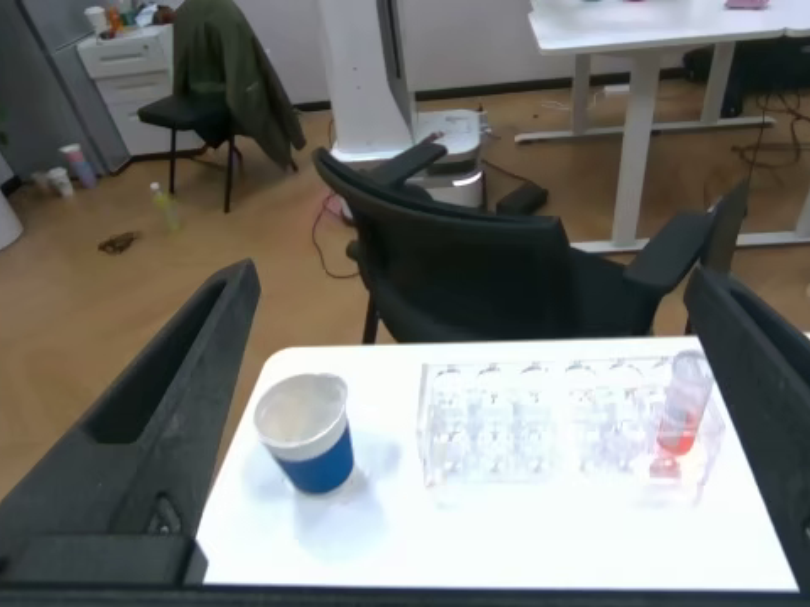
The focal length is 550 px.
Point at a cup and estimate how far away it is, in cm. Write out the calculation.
Position in the image: (301, 415)
Endpoints: (297, 377), (309, 492)
Size in the image = √((309 − 297)² + (492 − 377)²) = 116 px
Physical size ≈ 9.9 cm
Distance from the camera = focal length × physical size ÷ size in the image = 550 × 9.9 ÷ 116 = 46.9 cm
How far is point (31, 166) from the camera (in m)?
2.830
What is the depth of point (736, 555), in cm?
40.2
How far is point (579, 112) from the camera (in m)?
2.506
